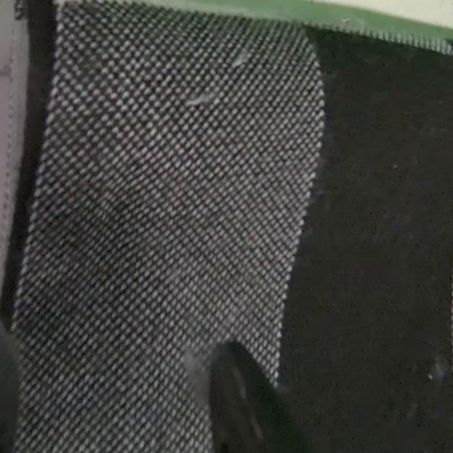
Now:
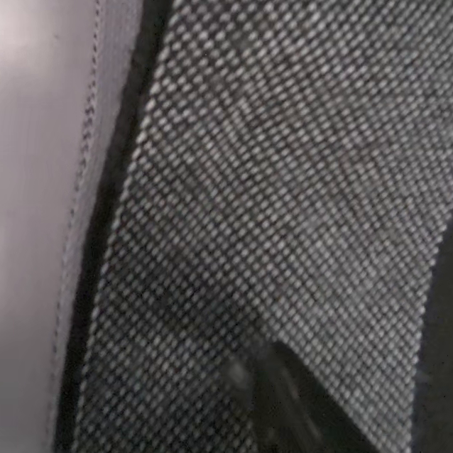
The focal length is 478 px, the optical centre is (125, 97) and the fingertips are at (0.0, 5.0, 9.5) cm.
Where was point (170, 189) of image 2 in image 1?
[59, 261]
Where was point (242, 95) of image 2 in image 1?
[106, 190]
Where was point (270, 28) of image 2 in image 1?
[118, 144]
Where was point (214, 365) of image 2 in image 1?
[108, 394]
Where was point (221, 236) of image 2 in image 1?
[106, 291]
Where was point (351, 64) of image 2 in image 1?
[188, 159]
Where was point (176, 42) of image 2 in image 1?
[49, 160]
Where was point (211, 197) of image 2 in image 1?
[95, 262]
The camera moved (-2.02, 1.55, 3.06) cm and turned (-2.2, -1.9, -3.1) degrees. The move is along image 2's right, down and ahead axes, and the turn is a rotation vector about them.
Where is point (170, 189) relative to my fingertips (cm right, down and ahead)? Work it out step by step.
In image 1: (59, 261)
Lens distortion: small
Without the rotation = (59, 261) rotated by (2.2, 1.9, 3.1) degrees = (68, 237)
Parallax in x = 68 - 170 = -102 px
Pixels from centre = 68 - 125 = -57 px
Depth = (focal length * move right - pixels from centre * move ahead) / parallax = (478 * (-2.02) - (-57) * 3.06) / (-102) = (-965.56 - (-174.42)) / (-102) = -791.14 / (-102) = 7.8 cm
Right of the camera = (x - centre x) * depth / focal length = (170 - 125) * 7.8 / 478 = 0.7 cm
Down from the camera = (y - centre y) * depth / focal length = (189 - 97) * 7.8 / 478 = 1.5 cm
From the fingertips = (right, down, depth) - fingertips = (0.7, 1.5, 7.8) - (0.0, 5.0, 9.5) = (0.7, -3.5, -1.7) cm
Would the fingertips close on that exact spot? no
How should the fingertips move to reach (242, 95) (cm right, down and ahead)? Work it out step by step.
In image 1: (106, 190)
Lens distortion: small
Without the rotation = (106, 190) rotated by (2.2, 1.9, 3.1) degrees = (117, 170)
Parallax in x = 117 - 242 = -125 px
Pixels from centre = 117 - 125 = -8 px
Depth = (focal length * move right - pixels from centre * move ahead) / parallax = (478 * (-2.02) - (-8) * 3.06) / (-125) = (-965.56 - (-24.48)) / (-125) = -941.08 / (-125) = 7.5 cm
Right of the camera = (x - centre x) * depth / focal length = (242 - 125) * 7.5 / 478 = 1.8 cm
Down from the camera = (y - centre y) * depth / focal length = (95 - 97) * 7.5 / 478 = 0.0 cm
From the fingertips = (right, down, depth) - fingertips = (1.8, 0.0, 7.5) - (0.0, 5.0, 9.5) = (1.8, -5.0, -2.0) cm
Would the fingertips close on that exact spot? no
